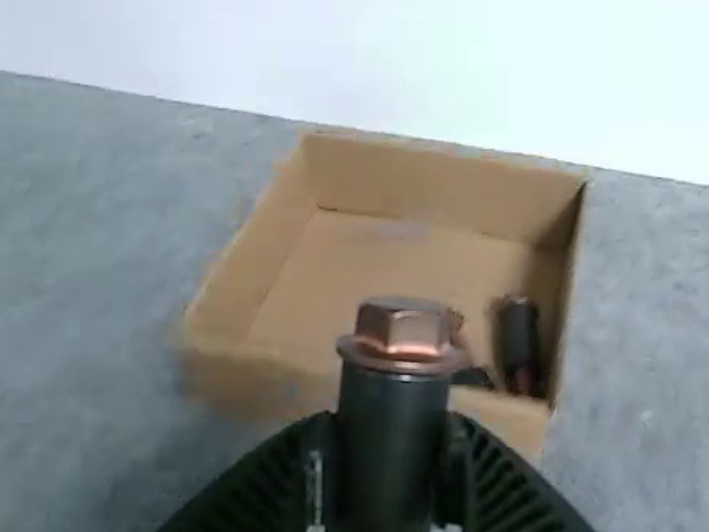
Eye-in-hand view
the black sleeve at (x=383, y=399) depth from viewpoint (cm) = 10.7
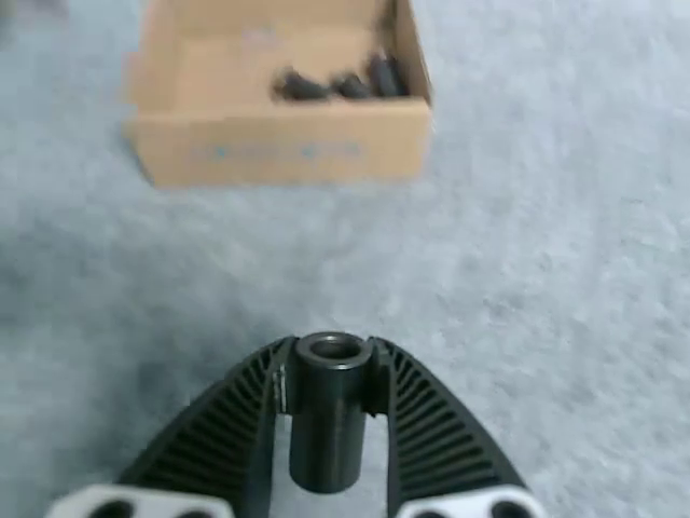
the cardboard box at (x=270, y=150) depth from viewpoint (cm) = 24.6
